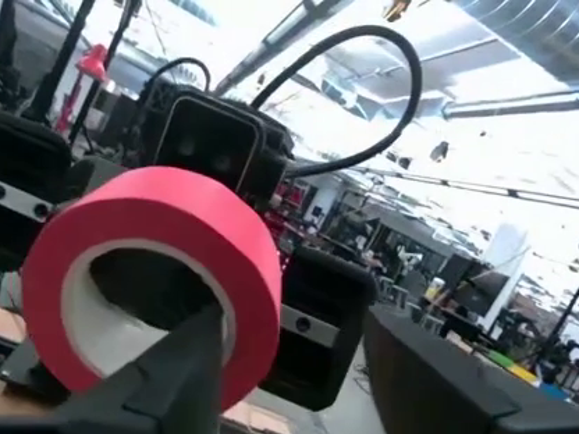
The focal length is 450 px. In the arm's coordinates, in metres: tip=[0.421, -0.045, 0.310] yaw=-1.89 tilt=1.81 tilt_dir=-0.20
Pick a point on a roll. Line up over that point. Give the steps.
Roll: at (255, 306)
Going straight down, the gripper lands at: (284, 354)
Gap right in the picture ≈ -0.012 m
Gap up in the picture ≈ -0.003 m
Picture right, in the arm's axes = (cos(yaw), sin(yaw)) = (cos(-1.89), sin(-1.89)) = (-0.314, -0.949)
Picture up, in the arm's axes = (-sin(yaw), cos(yaw)) = (0.949, -0.314)
Move = gap right × picture right + gap up × picture up = -0.012 × (-0.314, -0.949) + (-0.003) × (0.949, -0.314) = (0.001, 0.012) m
Goal = tip + move = (0.421, -0.045) + (0.001, 0.012) = (0.422, -0.033) m
Length of the move = √(0.001² + 0.012²) = 0.012 m
Lined up already (within 0.02 m)? 0.012 < 0.02, so yes
